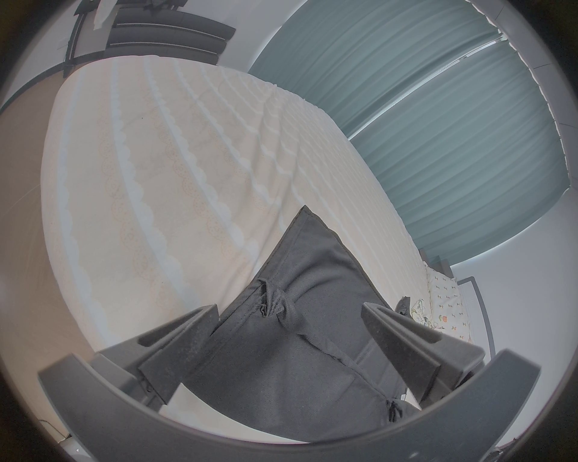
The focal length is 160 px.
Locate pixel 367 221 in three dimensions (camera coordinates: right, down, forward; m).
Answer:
(0.256, -0.031, 0.471)

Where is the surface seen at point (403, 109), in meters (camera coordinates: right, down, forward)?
(1.000, -1.051, 0.935)

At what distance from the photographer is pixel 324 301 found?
0.671ft

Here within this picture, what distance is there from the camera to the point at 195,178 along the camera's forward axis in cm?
16.2

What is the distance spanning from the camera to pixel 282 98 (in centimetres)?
51.7

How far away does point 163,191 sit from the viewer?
0.434 ft

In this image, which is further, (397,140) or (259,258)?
(397,140)

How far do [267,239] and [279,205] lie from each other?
2.34 inches

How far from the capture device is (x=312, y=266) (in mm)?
213

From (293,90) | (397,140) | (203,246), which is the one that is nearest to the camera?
(203,246)

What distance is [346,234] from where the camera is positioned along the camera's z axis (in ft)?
1.099

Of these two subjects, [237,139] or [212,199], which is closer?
[212,199]

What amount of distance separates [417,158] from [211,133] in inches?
64.46

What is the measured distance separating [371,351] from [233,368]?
26.2 centimetres

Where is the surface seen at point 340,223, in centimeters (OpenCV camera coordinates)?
(11.5, -1.6, 33.6)

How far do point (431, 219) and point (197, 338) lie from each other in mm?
1909

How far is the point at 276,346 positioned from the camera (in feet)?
0.438

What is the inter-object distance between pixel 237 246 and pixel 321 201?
216mm

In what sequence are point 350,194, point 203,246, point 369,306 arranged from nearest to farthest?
point 369,306, point 203,246, point 350,194

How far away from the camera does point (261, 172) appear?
23.9 cm

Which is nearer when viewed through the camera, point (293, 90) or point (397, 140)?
point (397, 140)

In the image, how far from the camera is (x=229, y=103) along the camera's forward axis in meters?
0.277

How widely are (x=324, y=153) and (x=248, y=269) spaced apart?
474 mm
